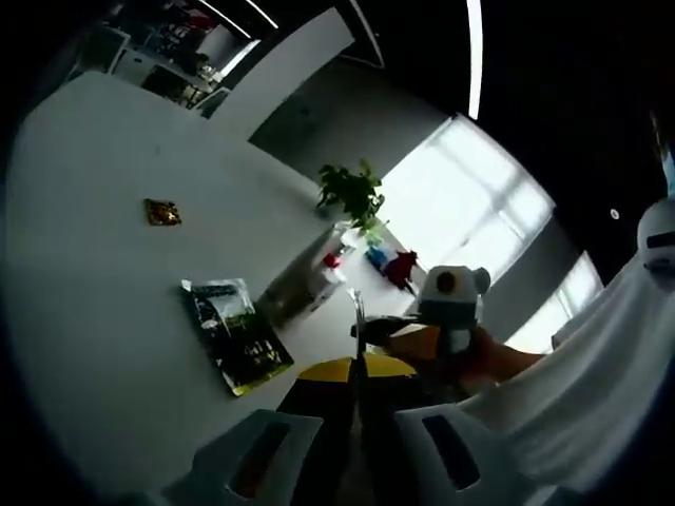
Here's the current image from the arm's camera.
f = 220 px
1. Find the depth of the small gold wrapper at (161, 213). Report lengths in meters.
0.275
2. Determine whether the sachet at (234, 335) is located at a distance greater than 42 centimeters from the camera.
no
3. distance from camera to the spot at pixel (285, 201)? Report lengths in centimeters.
81.7
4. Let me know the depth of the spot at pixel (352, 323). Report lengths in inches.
20.8
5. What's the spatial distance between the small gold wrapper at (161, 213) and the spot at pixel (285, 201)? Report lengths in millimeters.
563
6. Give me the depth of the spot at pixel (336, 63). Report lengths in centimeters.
292.4
